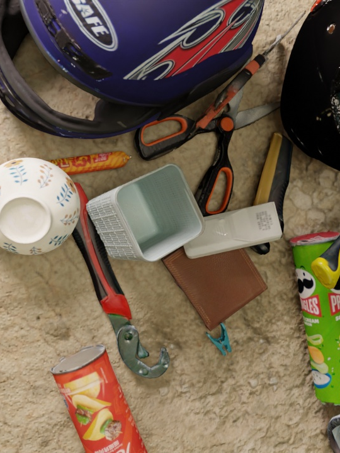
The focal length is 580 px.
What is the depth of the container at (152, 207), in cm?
68.1
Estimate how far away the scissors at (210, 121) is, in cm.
76.3
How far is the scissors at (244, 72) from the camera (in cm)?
71.0
